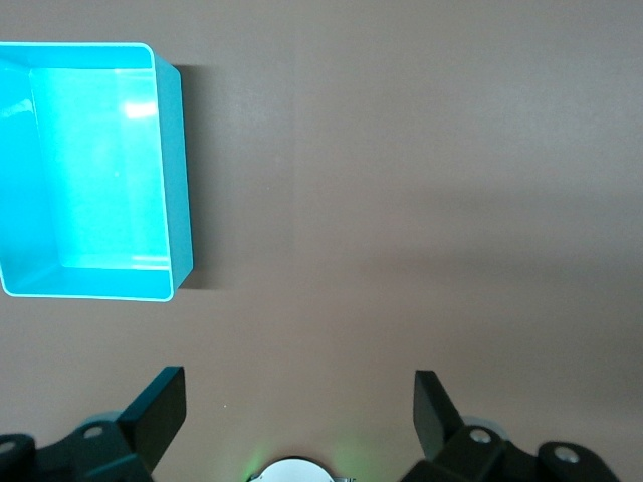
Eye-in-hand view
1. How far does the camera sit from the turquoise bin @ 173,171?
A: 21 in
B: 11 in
A: 21 in
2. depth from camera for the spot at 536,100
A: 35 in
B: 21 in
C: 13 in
B: 21 in
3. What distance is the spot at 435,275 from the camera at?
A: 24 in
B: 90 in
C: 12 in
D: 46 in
A: 24 in
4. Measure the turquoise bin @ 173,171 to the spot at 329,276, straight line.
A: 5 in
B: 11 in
B: 11 in
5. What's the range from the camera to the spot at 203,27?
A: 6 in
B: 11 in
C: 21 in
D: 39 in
C: 21 in
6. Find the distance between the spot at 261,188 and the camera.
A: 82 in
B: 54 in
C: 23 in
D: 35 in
C: 23 in
